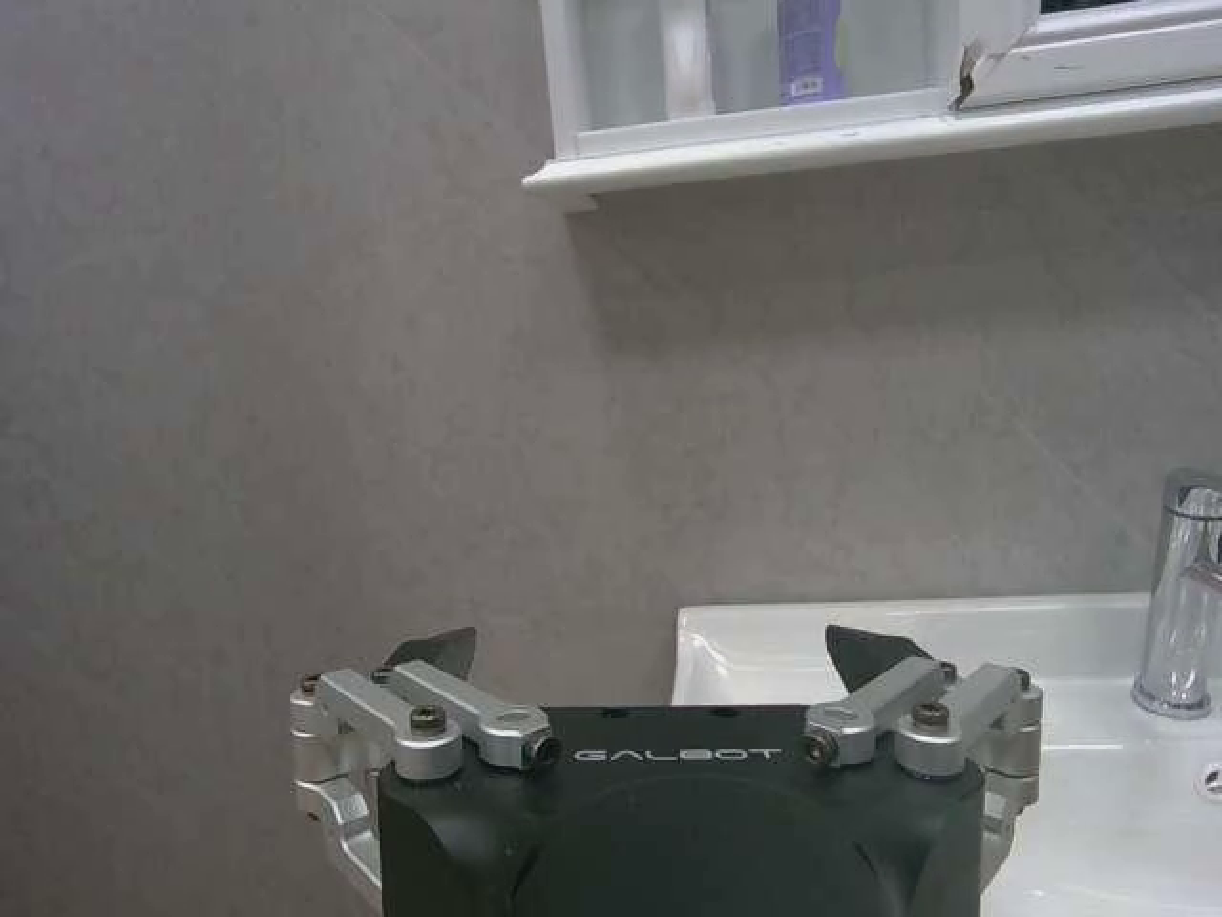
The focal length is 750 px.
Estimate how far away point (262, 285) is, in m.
0.70
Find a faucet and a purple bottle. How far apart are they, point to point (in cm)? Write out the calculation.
Faucet: at (1184, 595), depth: about 55.5 cm
Purple bottle: at (812, 46), depth: about 51.9 cm
Difference in the image plane: about 48.5 cm
Depth difference = 55.5 - 51.9 = 3.6 cm
Straight-line distance = sqrt(difference in the image plane^2 + depth difference^2) = sqrt(48.5^2 + 3.6^2) = 48.6 cm
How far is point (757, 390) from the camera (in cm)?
65.3
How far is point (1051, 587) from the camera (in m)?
0.65
